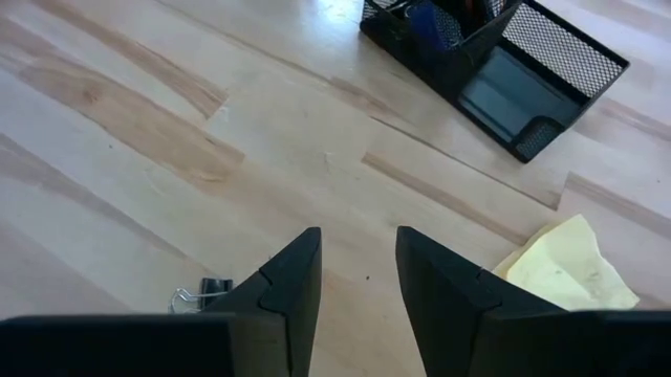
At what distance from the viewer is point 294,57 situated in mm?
322

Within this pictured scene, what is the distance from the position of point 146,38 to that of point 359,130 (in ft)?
0.727

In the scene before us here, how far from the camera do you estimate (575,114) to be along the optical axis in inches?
12.05

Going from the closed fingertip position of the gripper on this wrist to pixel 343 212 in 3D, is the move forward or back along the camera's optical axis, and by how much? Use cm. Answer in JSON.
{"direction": "forward", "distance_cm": 15.0}

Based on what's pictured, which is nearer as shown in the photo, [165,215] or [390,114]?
[165,215]

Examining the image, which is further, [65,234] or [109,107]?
[109,107]

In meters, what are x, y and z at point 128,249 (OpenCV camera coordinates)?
(-0.144, 0.043, 0.237)

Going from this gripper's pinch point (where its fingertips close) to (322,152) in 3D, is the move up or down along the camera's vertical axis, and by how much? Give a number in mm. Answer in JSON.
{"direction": "up", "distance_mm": 48}

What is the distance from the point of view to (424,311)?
83mm

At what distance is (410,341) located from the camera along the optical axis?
22.4cm

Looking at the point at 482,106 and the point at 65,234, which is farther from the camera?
the point at 482,106

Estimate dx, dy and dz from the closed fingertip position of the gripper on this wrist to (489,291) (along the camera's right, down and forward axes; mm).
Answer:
(19, 1, -44)

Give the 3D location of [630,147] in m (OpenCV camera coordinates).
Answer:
(0.268, -0.037, 0.303)

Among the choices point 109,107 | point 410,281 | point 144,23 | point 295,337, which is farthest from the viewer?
point 144,23

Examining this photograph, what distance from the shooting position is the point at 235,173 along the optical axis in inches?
10.49

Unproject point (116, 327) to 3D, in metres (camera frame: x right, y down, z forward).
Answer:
(-0.022, 0.014, 0.035)

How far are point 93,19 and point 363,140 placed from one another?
0.287 meters

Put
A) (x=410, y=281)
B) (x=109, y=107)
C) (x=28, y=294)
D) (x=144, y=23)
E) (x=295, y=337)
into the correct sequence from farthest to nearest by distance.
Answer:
1. (x=144, y=23)
2. (x=109, y=107)
3. (x=28, y=294)
4. (x=410, y=281)
5. (x=295, y=337)

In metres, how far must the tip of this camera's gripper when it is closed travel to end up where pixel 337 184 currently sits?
0.161

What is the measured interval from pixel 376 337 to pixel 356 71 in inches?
9.02

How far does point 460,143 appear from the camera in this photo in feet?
0.962

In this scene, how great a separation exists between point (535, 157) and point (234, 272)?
263 mm

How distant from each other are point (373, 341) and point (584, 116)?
0.283 m

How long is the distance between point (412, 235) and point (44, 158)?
0.299 metres

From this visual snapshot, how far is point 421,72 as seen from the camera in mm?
311

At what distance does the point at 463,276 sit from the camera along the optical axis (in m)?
0.071

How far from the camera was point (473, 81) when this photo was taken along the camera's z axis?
30.8 cm
